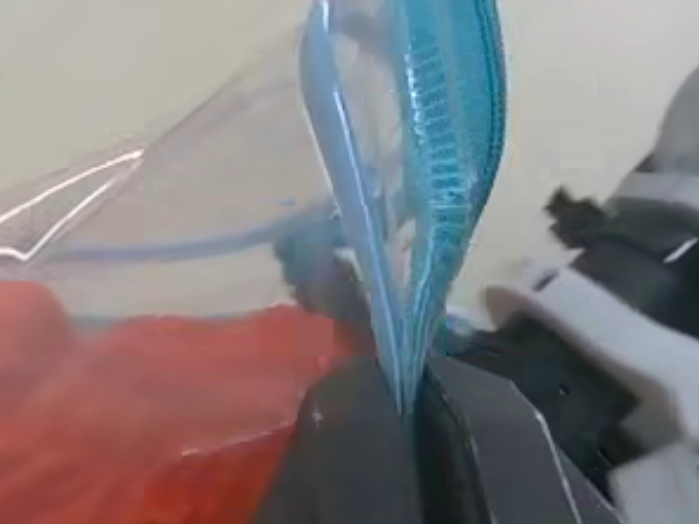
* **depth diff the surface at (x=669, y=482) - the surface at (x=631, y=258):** -6 cm.
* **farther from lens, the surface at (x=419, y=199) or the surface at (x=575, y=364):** The surface at (x=575, y=364).
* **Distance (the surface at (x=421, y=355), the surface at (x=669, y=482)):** 7 cm.
